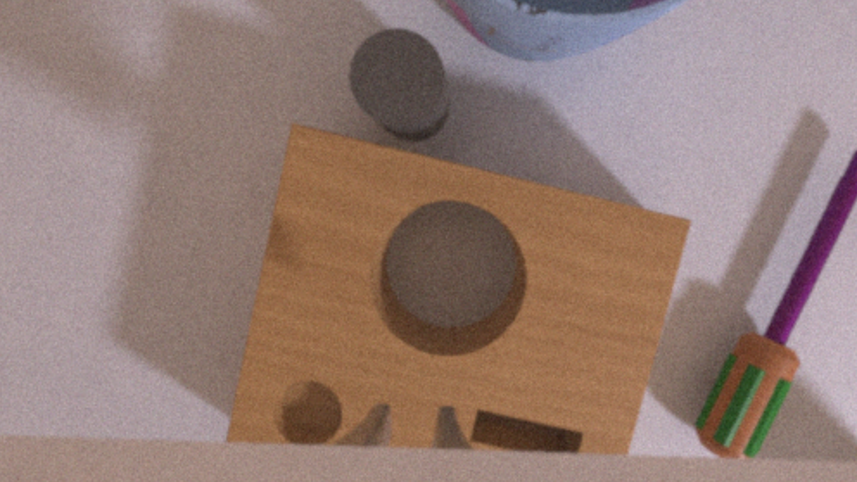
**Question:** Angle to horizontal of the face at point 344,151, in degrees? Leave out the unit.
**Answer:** 0

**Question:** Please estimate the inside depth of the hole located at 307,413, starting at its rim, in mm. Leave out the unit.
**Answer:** 9

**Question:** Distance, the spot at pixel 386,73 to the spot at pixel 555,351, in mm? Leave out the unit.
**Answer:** 91

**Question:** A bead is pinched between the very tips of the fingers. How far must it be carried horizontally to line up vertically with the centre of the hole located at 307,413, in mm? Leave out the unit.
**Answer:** 36

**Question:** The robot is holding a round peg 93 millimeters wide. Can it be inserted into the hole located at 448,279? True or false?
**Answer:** false

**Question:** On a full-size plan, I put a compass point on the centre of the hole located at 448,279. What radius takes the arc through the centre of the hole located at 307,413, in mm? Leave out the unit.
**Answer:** 57

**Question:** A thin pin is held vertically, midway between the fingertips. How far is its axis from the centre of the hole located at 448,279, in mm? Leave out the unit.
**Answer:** 30

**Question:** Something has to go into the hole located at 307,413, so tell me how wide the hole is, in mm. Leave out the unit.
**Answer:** 20

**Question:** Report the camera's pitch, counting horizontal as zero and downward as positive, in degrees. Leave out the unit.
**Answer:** 84

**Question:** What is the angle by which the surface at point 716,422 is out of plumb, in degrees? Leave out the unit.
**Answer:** 22

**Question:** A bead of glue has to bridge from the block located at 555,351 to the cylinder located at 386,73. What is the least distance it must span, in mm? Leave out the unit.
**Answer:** 5

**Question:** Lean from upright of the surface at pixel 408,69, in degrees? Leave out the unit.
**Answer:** 90

